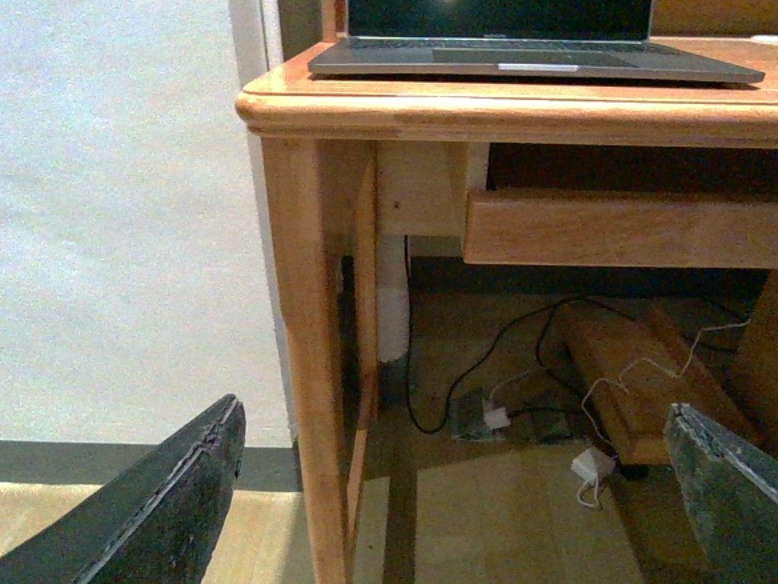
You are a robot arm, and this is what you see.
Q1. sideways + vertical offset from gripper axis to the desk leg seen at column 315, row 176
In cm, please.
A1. The gripper should go 6.8 centimeters left and 2.9 centimeters down.

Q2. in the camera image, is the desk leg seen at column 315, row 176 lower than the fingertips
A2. No.

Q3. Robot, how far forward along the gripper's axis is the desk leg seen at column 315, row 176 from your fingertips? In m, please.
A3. 0.261 meters from the fingertips.

